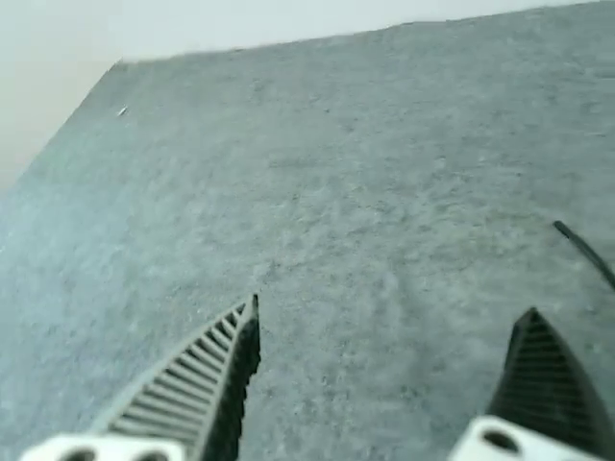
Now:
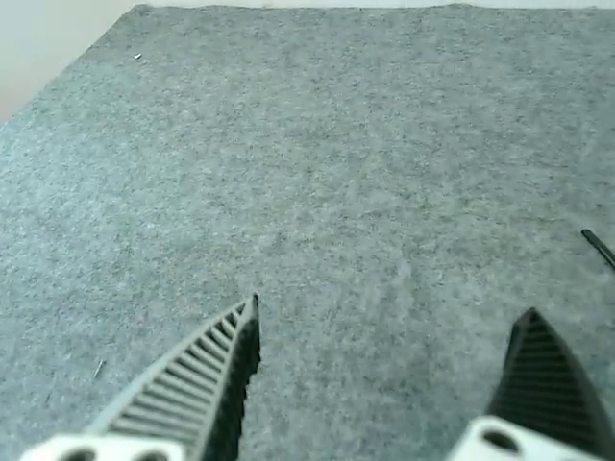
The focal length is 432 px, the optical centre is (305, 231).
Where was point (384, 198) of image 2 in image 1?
[366, 215]
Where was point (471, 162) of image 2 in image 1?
[443, 170]
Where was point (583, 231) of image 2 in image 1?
[555, 223]
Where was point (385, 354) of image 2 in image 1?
[382, 363]
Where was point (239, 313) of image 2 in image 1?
on the gripper
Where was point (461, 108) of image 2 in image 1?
[429, 120]
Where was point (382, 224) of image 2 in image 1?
[367, 240]
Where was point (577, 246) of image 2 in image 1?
[550, 238]
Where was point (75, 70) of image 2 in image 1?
[66, 130]
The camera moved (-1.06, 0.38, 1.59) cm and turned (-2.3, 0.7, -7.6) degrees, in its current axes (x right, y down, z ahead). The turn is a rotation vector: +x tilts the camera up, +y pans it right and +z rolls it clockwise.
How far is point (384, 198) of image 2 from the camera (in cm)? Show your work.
Same point in image 1: (366, 215)
Lens distortion: small
Without the rotation = (366, 215) rotated by (2.3, -0.7, 7.6) degrees = (363, 206)
Disparity in x = 363 - 384 = -21 px
Pixels from centre = 363 - 305 = 58 px
Depth = (focal length * move right - pixels from centre * move ahead) / disparity = (432 * (-1.06) - 58 * 1.59) / (-21) = (-457.92 - 92.22) / (-21) = -550.14 / (-21) = 26.2 cm
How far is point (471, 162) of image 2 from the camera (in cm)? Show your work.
Same point in image 1: (443, 170)
Lens distortion: small
Without the rotation = (443, 170) rotated by (2.3, -0.7, 7.6) degrees = (446, 171)
Disparity in x = 446 - 471 = -25 px
Pixels from centre = 446 - 305 = 141 px
Depth = (focal length * move right - pixels from centre * move ahead) / disparity = (432 * (-1.06) - 141 * 1.59) / (-25) = (-457.92 - 224.19) / (-25) = -682.11 / (-25) = 27.3 cm
